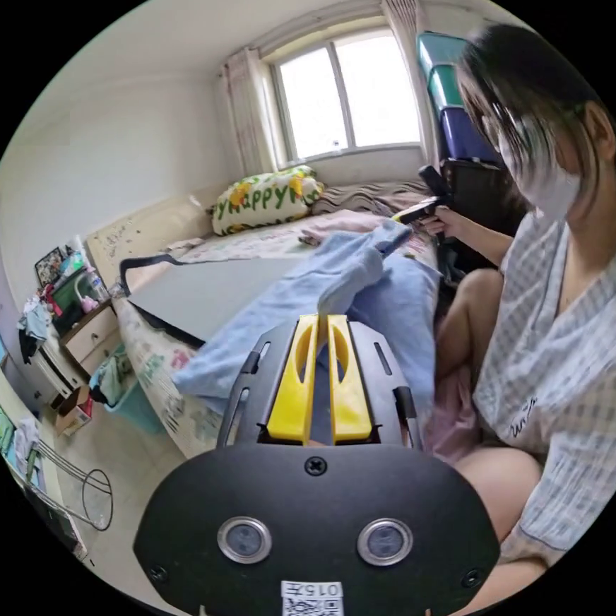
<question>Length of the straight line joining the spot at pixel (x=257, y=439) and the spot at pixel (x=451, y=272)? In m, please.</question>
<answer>~1.040 metres.</answer>
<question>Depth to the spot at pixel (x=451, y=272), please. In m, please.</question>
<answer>~0.790 metres.</answer>
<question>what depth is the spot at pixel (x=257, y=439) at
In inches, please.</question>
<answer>~2.3 inches.</answer>
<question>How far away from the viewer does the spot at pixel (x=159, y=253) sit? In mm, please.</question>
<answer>~1527 millimetres.</answer>
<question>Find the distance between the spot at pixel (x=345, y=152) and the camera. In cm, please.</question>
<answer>~166.1 centimetres.</answer>
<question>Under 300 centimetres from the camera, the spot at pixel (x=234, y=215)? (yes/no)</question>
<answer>Yes.</answer>
